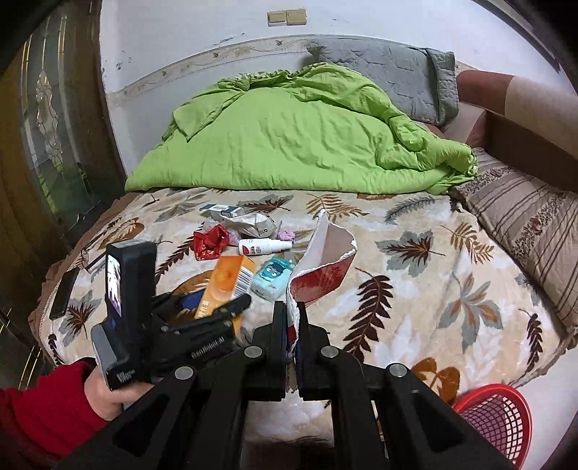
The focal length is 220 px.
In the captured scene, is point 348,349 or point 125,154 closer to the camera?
point 348,349

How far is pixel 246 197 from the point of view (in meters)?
0.62

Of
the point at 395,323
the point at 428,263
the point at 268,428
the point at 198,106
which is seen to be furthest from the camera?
the point at 198,106

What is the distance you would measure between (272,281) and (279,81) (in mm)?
860

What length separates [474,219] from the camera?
1.374ft

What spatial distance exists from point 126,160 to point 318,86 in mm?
1119

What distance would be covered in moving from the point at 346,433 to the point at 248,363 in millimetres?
43

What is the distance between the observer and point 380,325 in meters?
0.27

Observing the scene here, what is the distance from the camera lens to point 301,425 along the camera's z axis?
0.19 meters

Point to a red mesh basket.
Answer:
(500, 423)

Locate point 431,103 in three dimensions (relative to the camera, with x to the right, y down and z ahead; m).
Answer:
(0.616, -0.616, 0.627)

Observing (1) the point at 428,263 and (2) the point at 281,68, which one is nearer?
(1) the point at 428,263

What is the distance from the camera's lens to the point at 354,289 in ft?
1.08

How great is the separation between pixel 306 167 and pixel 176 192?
0.44 metres

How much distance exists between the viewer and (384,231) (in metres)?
0.45

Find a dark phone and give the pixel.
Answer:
(65, 293)

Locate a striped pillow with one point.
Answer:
[523,221]

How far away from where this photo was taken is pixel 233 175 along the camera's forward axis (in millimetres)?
641

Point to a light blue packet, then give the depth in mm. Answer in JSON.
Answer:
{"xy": [271, 277], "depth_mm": 343}

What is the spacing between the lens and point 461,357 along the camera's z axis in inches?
8.24

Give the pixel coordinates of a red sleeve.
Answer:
(43, 409)

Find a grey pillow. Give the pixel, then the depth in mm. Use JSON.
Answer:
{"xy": [389, 76], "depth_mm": 604}

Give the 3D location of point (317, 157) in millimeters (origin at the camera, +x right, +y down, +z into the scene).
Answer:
(100, -283, 634)
